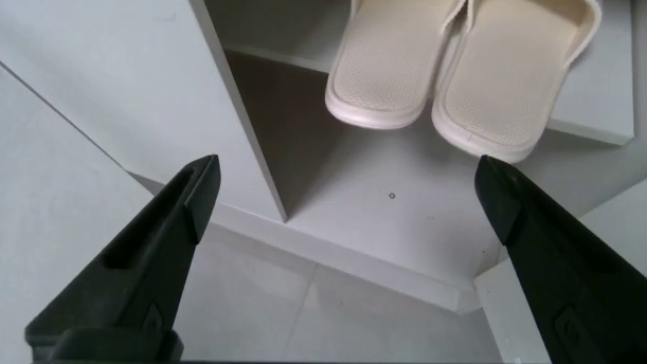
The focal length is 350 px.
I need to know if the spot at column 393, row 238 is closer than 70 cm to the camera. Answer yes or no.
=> yes
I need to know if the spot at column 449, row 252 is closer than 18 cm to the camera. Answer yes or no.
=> no
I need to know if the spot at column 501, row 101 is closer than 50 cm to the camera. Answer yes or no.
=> yes
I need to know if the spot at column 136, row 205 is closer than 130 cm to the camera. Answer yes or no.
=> yes
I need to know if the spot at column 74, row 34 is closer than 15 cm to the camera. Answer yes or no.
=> no
